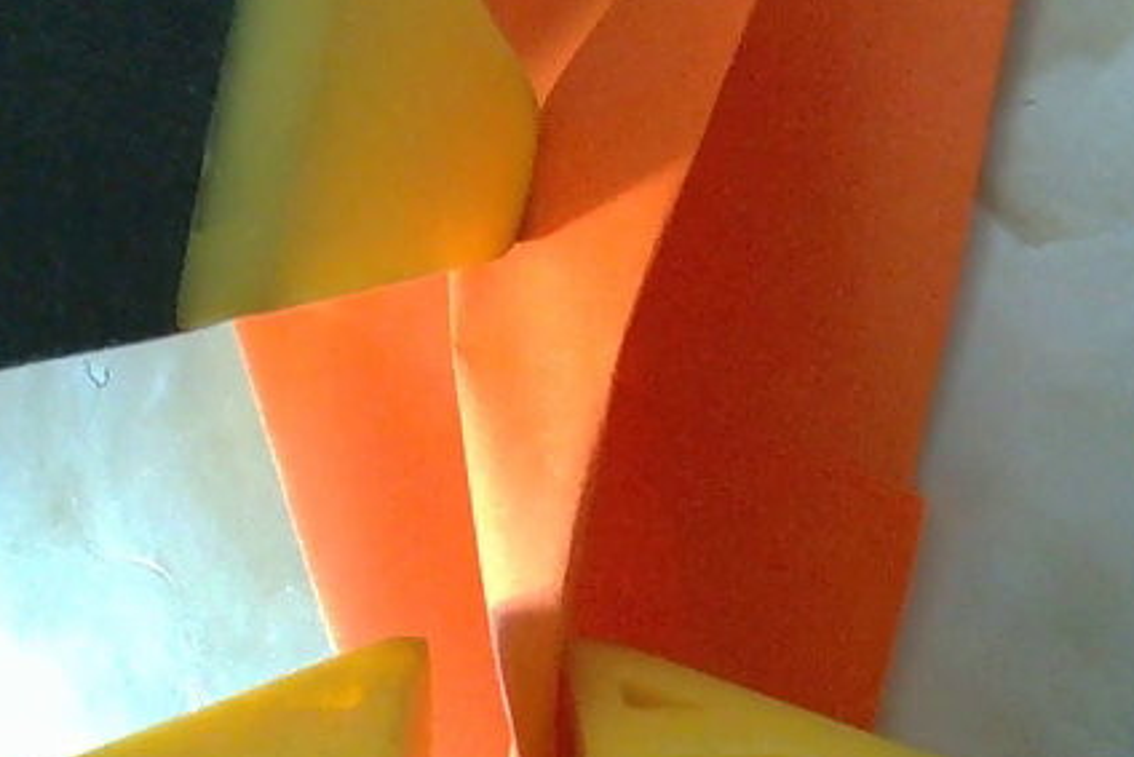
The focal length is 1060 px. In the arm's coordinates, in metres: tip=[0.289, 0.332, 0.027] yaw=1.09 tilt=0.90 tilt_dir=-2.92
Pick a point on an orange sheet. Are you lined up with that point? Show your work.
Orange sheet: pixel (699, 351)
Going straight down, the gripper lands at: (503, 691)
Error right in the picture ≈ 0.016 m
Error up in the picture ≈ 0.031 m
Picture right, in the arm's axes = (cos(yaw), sin(yaw)) = (cos(1.09), sin(1.09)) = (0.462, 0.887)
Picture up, in the arm's axes = (-sin(yaw), cos(yaw)) = (-0.887, 0.462)
Move = error right * picture right + error up * picture up = 0.016 * (0.462, 0.887) + 0.031 * (-0.887, 0.462) = (-0.020, 0.029) m
Target = tip + move = (0.289, 0.332) + (-0.020, 0.029) = (0.269, 0.361) m
Distance to move = sqrt((-0.020)^2 + 0.029^2) = 0.035 m
Lined up (within 0.02 m)? 0.035 >= 0.02, so no
